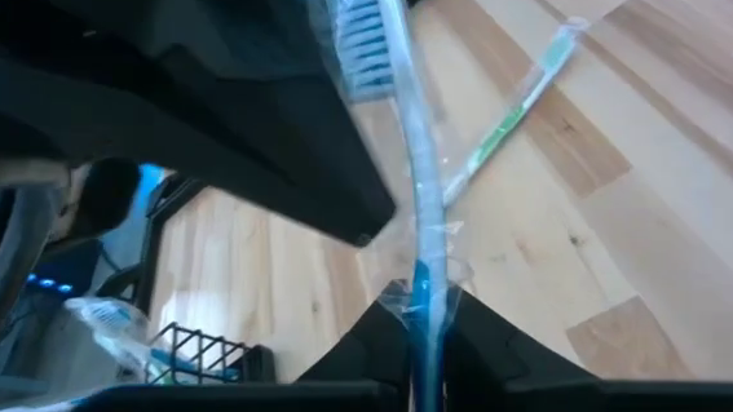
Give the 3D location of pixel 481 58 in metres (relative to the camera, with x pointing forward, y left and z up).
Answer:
(0.406, -0.112, 0.143)

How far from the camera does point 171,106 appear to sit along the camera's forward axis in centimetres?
7.9

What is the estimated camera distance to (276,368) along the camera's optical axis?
1.262ft

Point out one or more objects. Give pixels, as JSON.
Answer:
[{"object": "blue toothbrush", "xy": [419, 184]}]

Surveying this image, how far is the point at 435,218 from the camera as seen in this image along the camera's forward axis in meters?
0.083

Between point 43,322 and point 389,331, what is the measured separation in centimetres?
432.9

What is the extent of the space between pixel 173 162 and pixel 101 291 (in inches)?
25.90

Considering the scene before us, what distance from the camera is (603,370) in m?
0.222

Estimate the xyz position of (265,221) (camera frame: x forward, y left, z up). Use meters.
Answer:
(0.516, 0.122, -0.019)

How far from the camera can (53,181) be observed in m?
0.099

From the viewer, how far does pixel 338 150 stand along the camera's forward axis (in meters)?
0.082

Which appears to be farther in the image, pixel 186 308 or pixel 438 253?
pixel 186 308

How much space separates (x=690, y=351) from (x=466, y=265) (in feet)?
0.471

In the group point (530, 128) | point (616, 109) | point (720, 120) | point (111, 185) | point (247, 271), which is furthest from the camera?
point (247, 271)

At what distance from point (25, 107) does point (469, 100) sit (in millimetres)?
359

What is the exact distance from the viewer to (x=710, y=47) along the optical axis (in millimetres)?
269

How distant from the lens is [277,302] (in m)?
0.429

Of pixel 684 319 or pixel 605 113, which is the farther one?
pixel 605 113
